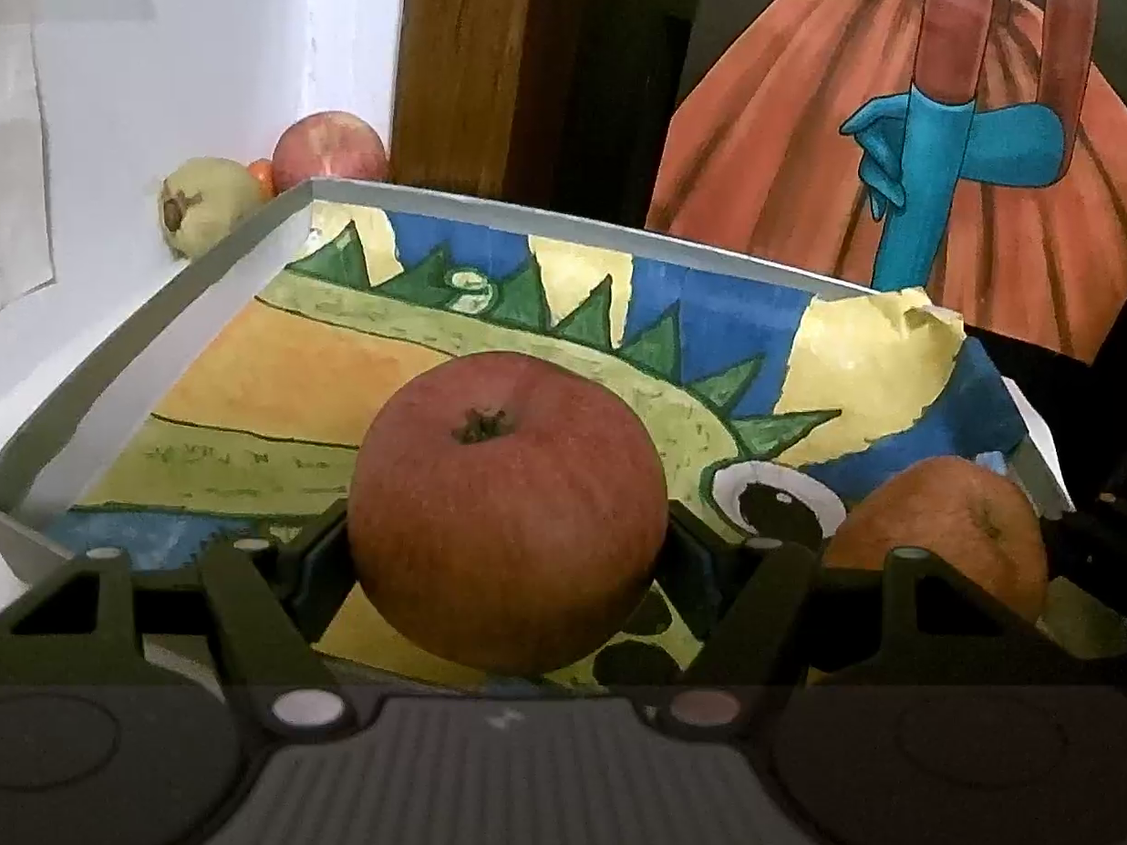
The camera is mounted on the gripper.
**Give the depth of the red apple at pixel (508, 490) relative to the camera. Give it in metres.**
0.110

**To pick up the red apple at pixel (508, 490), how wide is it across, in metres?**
0.058

